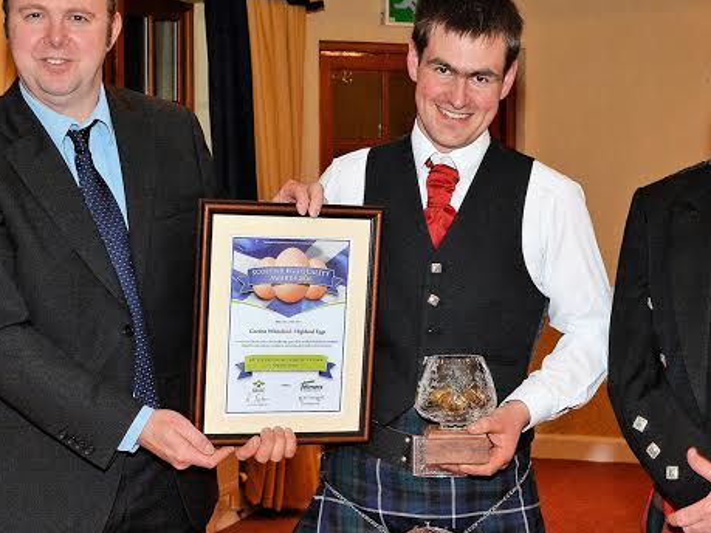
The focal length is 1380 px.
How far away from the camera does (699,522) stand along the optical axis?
235 centimetres

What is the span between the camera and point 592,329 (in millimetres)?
2696

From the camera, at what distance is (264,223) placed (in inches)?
96.6

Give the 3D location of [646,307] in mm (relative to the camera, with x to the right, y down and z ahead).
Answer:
(545, 77, 2564)

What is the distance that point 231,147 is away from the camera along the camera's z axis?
626 centimetres

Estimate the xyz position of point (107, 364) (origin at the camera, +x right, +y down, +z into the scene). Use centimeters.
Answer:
(-44, 17, 246)

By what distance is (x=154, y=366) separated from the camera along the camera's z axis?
251 cm

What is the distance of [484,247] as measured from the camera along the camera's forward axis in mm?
2589

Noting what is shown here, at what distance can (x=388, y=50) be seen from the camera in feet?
24.4

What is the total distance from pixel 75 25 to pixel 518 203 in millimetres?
872

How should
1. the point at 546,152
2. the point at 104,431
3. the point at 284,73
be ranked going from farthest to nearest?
the point at 546,152, the point at 284,73, the point at 104,431

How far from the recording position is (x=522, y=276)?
2624 mm

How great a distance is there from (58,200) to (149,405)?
40 centimetres

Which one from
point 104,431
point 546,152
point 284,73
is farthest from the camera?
point 546,152

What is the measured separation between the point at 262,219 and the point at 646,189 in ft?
2.49

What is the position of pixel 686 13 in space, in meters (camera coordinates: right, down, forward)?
(1.86, -1.42, 7.70)

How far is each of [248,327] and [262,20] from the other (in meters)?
4.23

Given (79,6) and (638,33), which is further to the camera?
(638,33)

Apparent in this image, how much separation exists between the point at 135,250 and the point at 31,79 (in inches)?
13.6

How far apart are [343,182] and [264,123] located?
3.80 meters

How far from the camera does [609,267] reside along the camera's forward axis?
799cm

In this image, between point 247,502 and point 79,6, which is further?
point 247,502

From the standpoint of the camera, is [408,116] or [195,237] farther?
[408,116]
